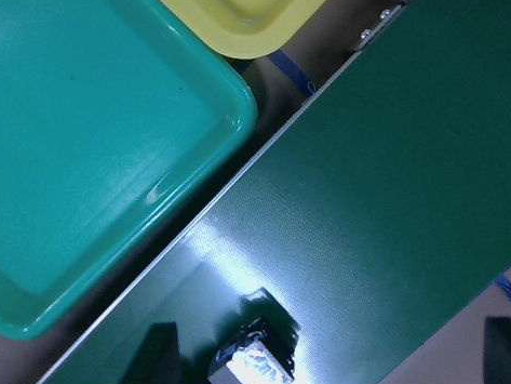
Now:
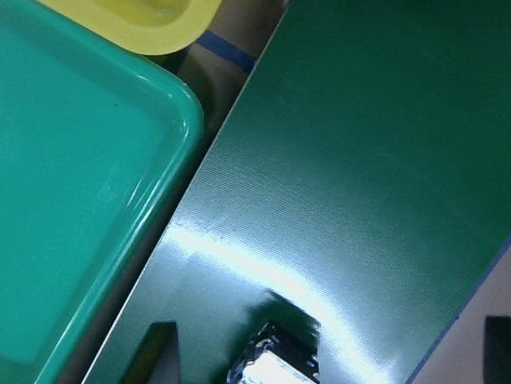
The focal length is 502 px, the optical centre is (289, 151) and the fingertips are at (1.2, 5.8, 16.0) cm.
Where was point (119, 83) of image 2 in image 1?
[187, 70]
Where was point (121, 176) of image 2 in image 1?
[167, 150]
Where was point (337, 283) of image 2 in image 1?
[321, 302]
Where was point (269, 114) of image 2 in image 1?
[309, 146]
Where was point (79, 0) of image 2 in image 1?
out of view
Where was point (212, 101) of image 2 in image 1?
[264, 105]
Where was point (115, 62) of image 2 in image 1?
[190, 51]
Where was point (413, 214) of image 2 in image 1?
[404, 256]
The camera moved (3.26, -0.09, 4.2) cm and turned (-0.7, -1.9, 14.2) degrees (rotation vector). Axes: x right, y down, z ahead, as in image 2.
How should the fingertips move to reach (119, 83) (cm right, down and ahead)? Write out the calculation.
Match in image 1: (187, 70)
Lens distortion: small
Corrected for the turn = (187, 70) rotated by (0.7, 1.9, -14.2) degrees = (187, 90)
Shift in x = 187 − 119 = 68 px
Pixels from centre = 187 − 289 = -102 px
Depth = (focal length × move right − pixels from centre × move ahead) ÷ shift = (502 × 3.26 − (-102) × 4.2) ÷ 68 = (1636.52 − (-428.4)) ÷ 68 = 2064.92 ÷ 68 = 30.4 cm
Right of the camera = (x − centre x) × depth ÷ focal length = (119 − 289) × 30.4 ÷ 502 = -10.3 cm
Down from the camera = (y − centre y) × depth ÷ focal length = (83 − 151) × 30.4 ÷ 502 = -4.1 cm
Offset = (right, down, depth) − fingertips = (-10.3, -4.1, 30.4) − (1.2, 5.8, 16.0) = (-11.5, -9.9, 14.4) cm
Between the fingers? no
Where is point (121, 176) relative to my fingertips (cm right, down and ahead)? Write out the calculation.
Match in image 1: (167, 150)
Lens distortion: small
Corrected for the turn = (167, 150) rotated by (0.7, 1.9, -14.2) degrees = (187, 172)
Shift in x = 187 − 121 = 66 px
Pixels from centre = 187 − 289 = -102 px
Depth = (focal length × move right − pixels from centre × move ahead) ÷ shift = (502 × 3.26 − (-102) × 4.2) ÷ 66 = (1636.52 − (-428.4)) ÷ 66 = 2064.92 ÷ 66 = 31.3 cm
Right of the camera = (x − centre x) × depth ÷ focal length = (121 − 289) × 31.3 ÷ 502 = -10.5 cm
Down from the camera = (y − centre y) × depth ÷ focal length = (176 − 151) × 31.3 ÷ 502 = 1.6 cm
Offset = (right, down, depth) − fingertips = (-10.5, 1.6, 31.3) − (1.2, 5.8, 16.0) = (-11.7, -4.2, 15.3) cm
Between the fingers? no
